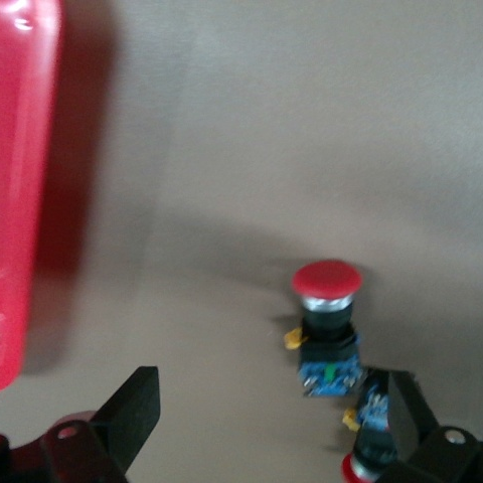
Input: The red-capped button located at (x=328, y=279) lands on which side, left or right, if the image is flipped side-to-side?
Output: Left
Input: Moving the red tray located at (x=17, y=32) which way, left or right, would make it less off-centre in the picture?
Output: Right
